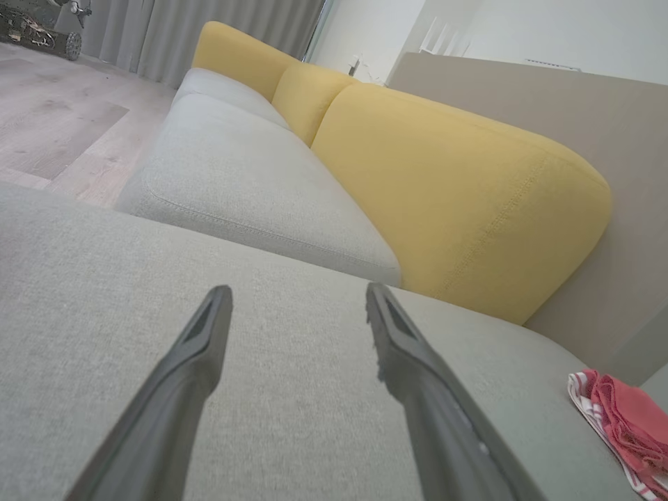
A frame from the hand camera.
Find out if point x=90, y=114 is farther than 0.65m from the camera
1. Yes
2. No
1. Yes
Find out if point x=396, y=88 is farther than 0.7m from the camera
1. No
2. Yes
2. Yes
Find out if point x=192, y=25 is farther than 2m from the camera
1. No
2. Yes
2. Yes
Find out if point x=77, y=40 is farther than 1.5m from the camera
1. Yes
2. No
1. Yes
